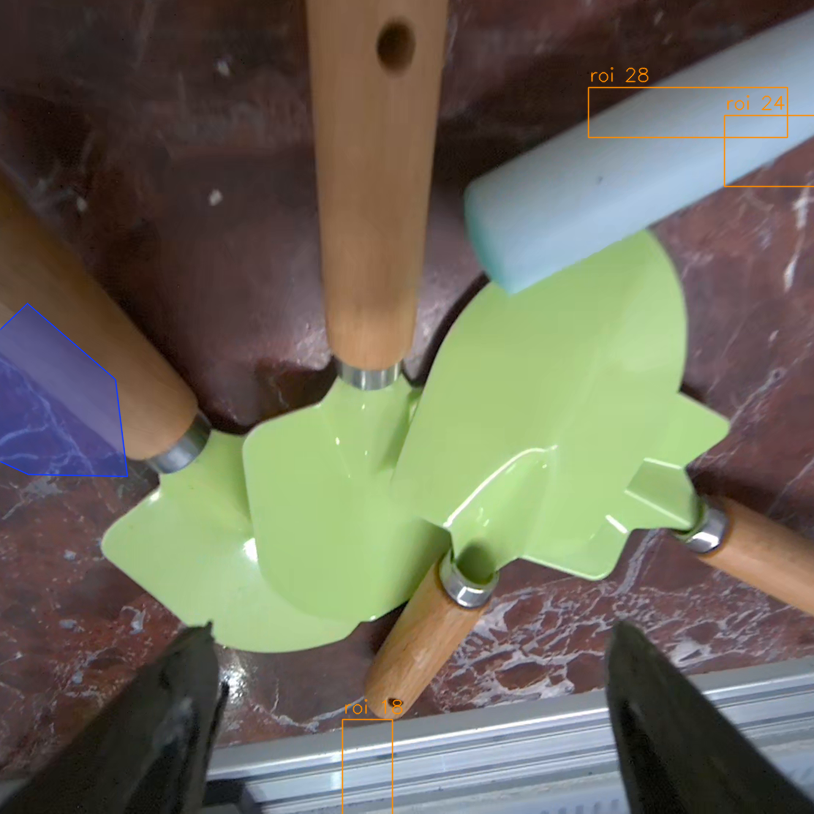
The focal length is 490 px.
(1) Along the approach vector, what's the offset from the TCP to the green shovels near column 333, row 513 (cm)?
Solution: about 6.1 cm
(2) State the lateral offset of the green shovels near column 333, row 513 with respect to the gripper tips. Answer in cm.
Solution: left: 2.4 cm
